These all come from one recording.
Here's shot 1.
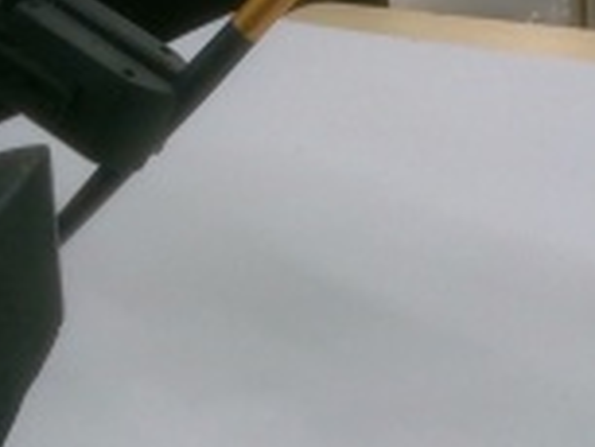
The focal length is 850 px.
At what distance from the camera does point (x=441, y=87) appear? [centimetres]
roughly 51.4 centimetres
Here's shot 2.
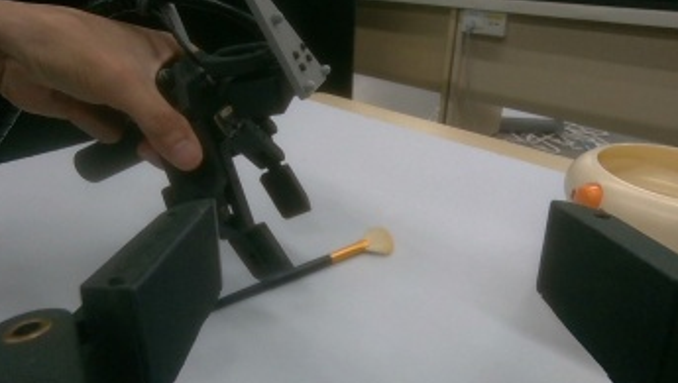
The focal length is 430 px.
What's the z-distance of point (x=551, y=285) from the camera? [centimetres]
roughly 9.6 centimetres
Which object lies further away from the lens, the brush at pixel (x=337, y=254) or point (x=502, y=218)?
point (x=502, y=218)
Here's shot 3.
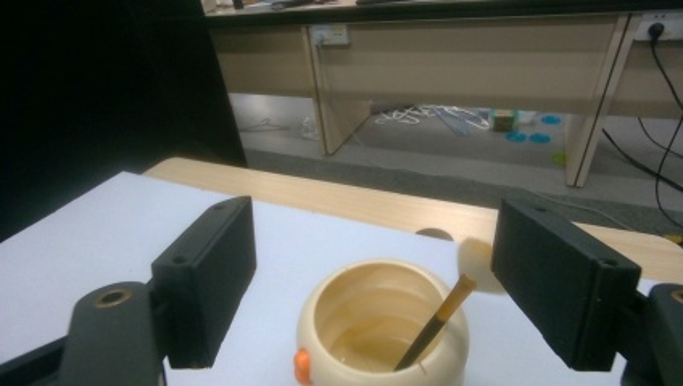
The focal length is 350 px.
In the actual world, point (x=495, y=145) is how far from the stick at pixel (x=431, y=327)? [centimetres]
roughly 185.7 centimetres
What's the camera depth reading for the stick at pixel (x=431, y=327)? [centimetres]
roughly 19.7 centimetres
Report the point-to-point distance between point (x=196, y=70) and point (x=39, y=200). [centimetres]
roughly 69.0 centimetres
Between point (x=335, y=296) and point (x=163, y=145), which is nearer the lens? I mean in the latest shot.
point (x=335, y=296)
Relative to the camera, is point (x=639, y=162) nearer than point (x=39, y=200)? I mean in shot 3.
no
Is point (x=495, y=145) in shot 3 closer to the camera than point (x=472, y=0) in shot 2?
no
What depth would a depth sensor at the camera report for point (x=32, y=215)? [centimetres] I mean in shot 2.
roughly 37.9 centimetres
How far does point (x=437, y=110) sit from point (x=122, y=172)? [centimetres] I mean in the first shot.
roughly 32.5 centimetres
